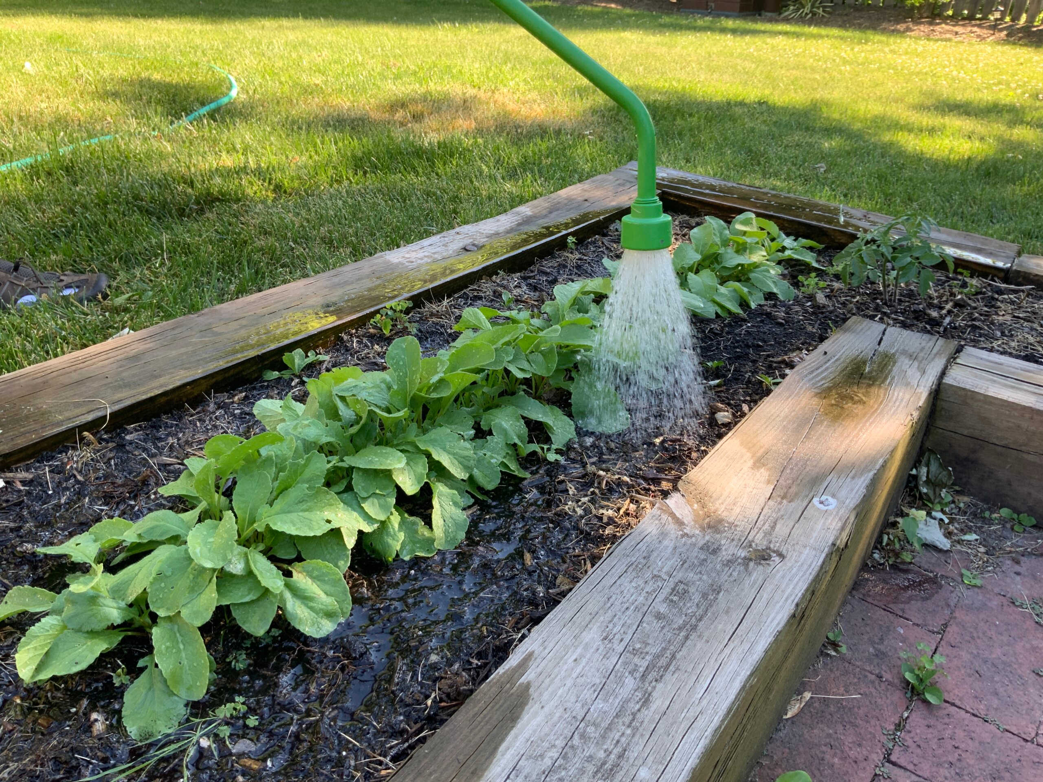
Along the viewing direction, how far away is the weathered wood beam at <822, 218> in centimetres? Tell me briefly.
I'd estimate 227 cm.

